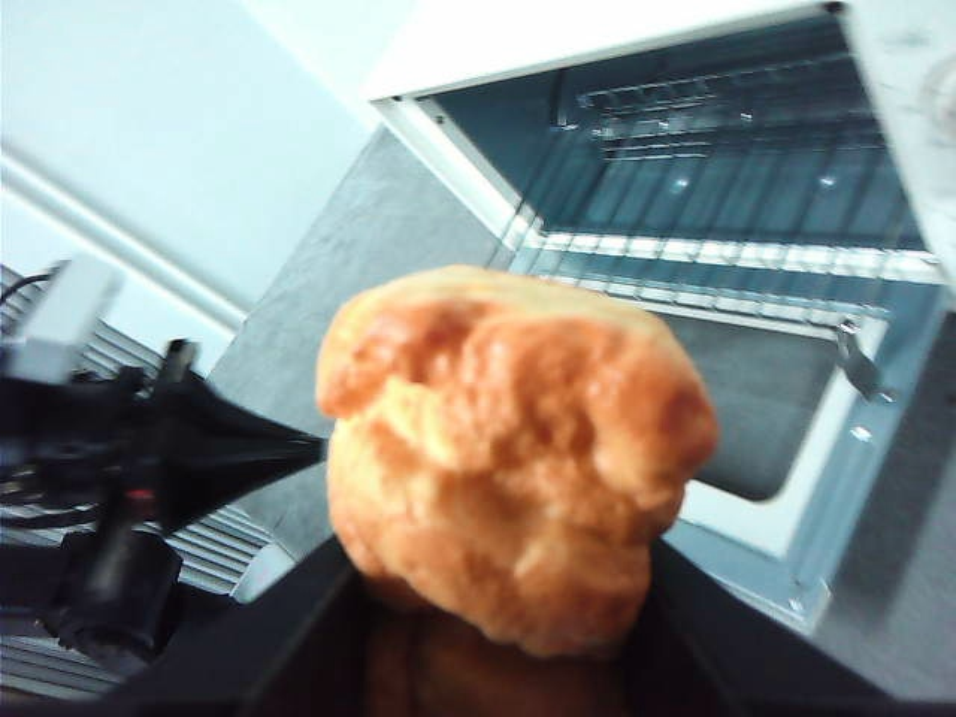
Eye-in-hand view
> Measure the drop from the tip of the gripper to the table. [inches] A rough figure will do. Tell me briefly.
I'd estimate 9in.
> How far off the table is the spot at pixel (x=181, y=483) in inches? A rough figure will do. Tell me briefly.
It's 7in up.
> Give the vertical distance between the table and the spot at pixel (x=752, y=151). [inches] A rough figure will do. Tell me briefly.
It's 1in up.
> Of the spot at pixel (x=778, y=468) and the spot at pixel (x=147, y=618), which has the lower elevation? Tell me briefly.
The spot at pixel (x=778, y=468) is lower.
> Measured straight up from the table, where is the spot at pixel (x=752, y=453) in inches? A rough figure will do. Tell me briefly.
Its height is 0in.
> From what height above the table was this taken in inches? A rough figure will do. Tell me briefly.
It's 13in up.
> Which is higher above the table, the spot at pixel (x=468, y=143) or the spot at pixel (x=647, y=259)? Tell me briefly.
It's the spot at pixel (x=468, y=143).
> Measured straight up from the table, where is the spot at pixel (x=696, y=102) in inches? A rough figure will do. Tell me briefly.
Its height is 2in.
